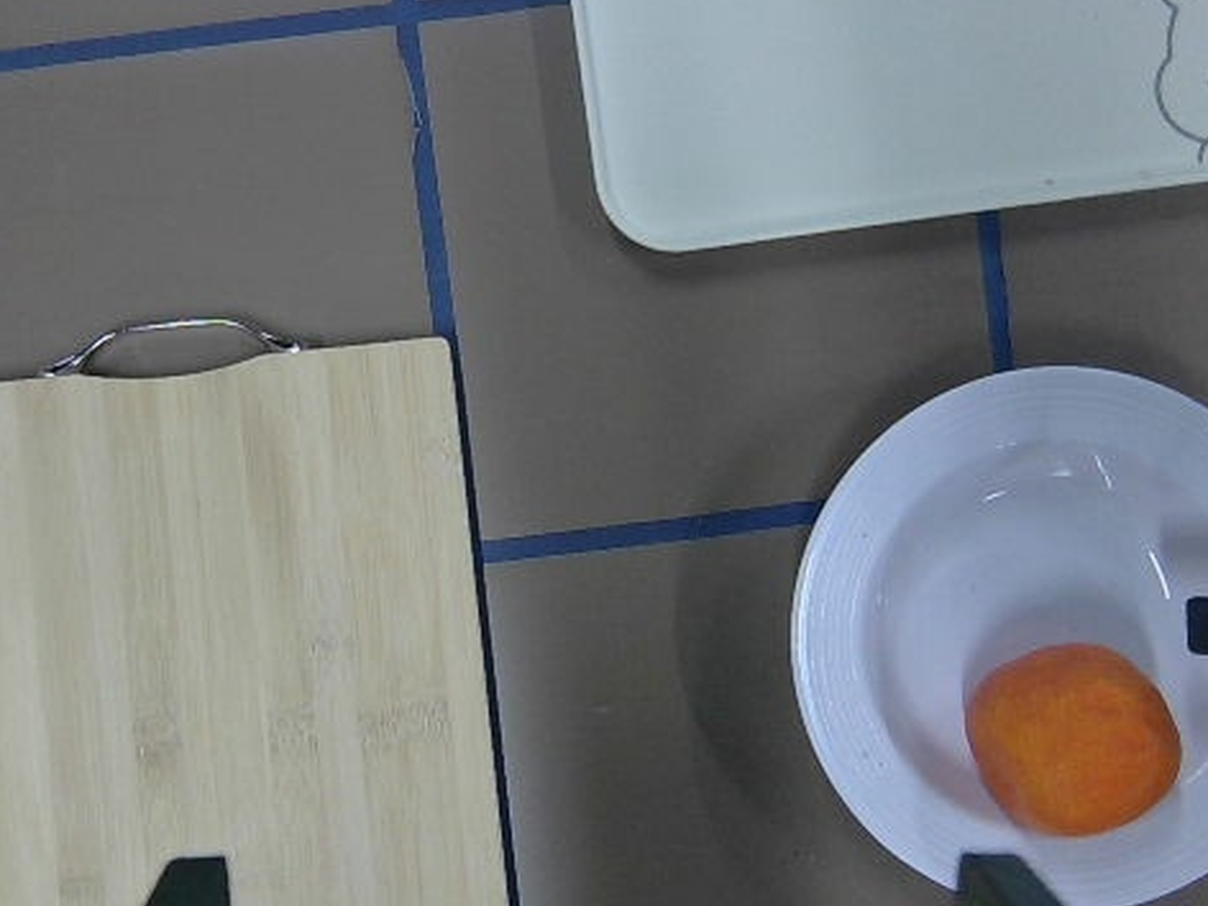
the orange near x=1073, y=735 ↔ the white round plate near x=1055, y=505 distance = 10.3 cm
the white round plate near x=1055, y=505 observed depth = 50.4 cm
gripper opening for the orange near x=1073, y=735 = 7.3 cm
